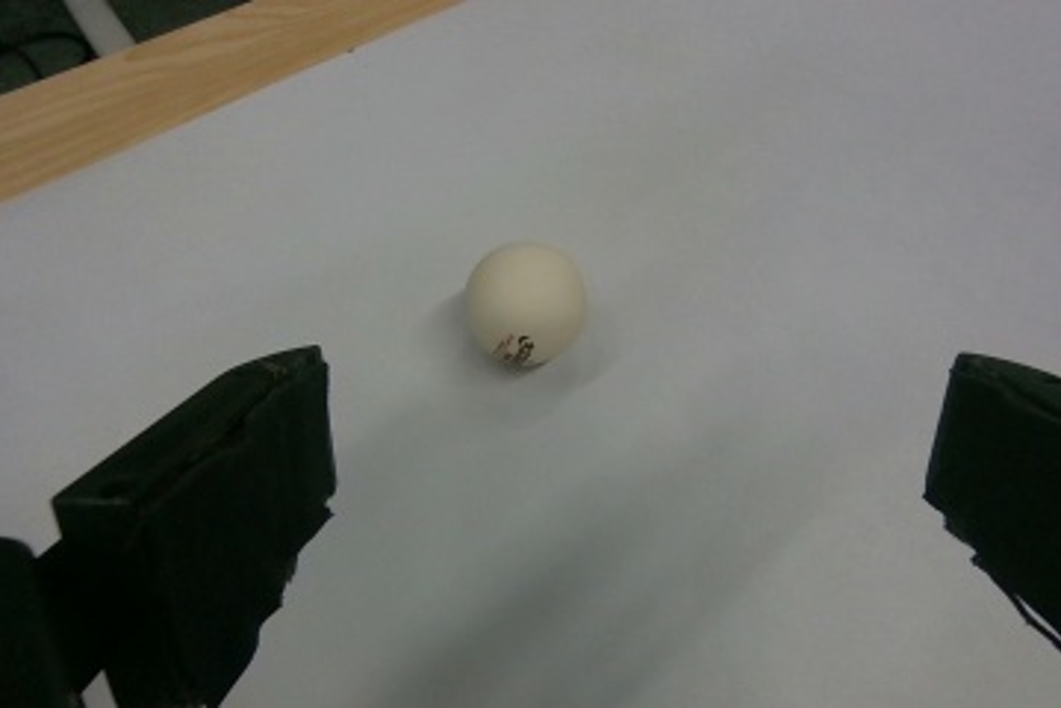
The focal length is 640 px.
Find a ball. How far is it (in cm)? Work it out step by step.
Pixel: (526, 305)
Endpoints: (527, 243), (527, 370)
Size in pixels = 370 - 243 = 127 px
Physical size ≈ 4.1 cm
Depth = focal length × physical size / size in pixels = 640 × 4.1 / 127 = 20.7 cm
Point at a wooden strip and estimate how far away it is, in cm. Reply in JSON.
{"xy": [125, 89], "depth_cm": 31.2}
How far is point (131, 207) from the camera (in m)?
0.249
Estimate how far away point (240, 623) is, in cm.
7.0
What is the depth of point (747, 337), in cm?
23.3
